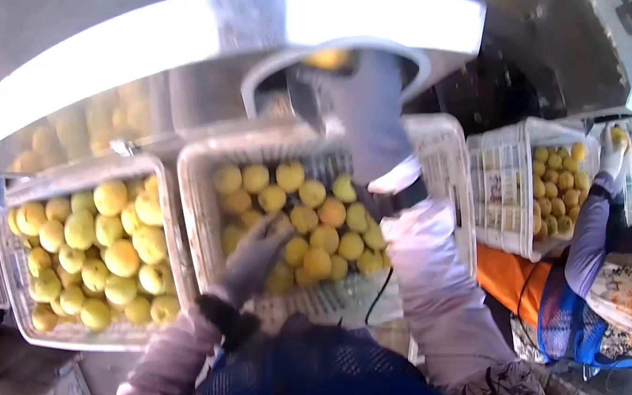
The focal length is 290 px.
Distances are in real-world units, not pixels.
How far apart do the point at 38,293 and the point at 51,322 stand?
0.103 meters

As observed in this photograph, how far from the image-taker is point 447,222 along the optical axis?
303mm

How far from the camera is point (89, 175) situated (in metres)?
0.408

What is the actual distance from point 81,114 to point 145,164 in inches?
8.94

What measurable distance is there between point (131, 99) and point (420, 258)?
1.816 ft

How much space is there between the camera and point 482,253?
0.726 m

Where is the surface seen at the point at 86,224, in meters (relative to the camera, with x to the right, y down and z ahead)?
(-0.447, 0.046, 0.426)

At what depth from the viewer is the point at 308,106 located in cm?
38.0

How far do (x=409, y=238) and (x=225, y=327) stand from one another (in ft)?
0.912

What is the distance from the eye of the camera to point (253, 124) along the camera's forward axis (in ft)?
1.446

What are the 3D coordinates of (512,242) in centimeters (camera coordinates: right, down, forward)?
(51.5, 10.8, 61.0)

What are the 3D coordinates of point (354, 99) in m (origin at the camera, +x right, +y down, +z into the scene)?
(0.041, -0.100, 0.280)

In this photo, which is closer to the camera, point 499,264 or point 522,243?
point 522,243

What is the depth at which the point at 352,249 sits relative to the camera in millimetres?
711

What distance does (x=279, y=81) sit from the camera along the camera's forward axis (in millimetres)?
372

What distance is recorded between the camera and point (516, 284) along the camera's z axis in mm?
586

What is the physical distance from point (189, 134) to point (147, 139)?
0.072m

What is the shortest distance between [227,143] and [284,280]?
1.180 feet

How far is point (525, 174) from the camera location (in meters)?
0.562
